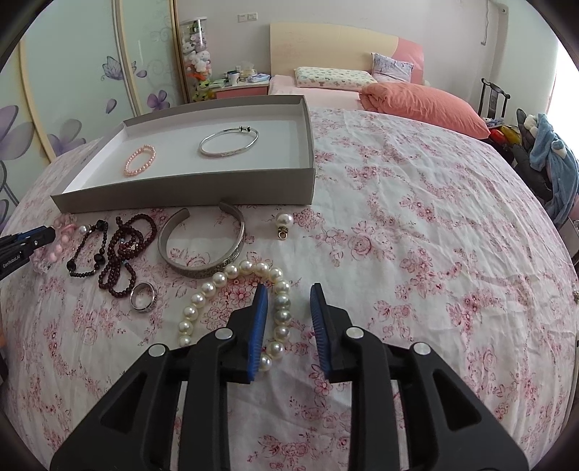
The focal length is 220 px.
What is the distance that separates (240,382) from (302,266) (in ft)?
0.290

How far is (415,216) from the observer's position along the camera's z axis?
170mm

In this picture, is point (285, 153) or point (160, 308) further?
point (285, 153)

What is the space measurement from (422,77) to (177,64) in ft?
7.831

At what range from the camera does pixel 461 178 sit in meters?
0.216

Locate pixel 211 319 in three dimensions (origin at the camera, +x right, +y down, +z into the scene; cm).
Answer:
(-4.5, 4.9, 11.9)

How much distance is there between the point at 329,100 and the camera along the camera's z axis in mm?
1210

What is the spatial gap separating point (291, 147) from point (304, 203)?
3.73 inches

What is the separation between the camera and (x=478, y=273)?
0.132 meters

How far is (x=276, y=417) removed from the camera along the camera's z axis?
8.4cm

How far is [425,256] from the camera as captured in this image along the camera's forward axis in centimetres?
14.4

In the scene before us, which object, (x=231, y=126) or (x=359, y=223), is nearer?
(x=359, y=223)

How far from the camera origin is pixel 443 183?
0.673 ft

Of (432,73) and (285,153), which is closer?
(285,153)

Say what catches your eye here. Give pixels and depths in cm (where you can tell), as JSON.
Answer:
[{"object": "pearl pendant", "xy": [284, 222], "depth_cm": 15.7}, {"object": "white pearl bracelet", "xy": [216, 281]}, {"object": "ring", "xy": [143, 295]}, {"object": "dark red bead string", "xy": [125, 250]}, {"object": "silver cuff", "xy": [202, 247], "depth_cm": 15.2}, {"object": "black bead bracelet", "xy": [84, 254]}]

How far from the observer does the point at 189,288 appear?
13.1 cm

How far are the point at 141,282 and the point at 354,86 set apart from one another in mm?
1807

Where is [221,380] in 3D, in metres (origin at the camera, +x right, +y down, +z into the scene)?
(-0.021, 0.046, 0.057)
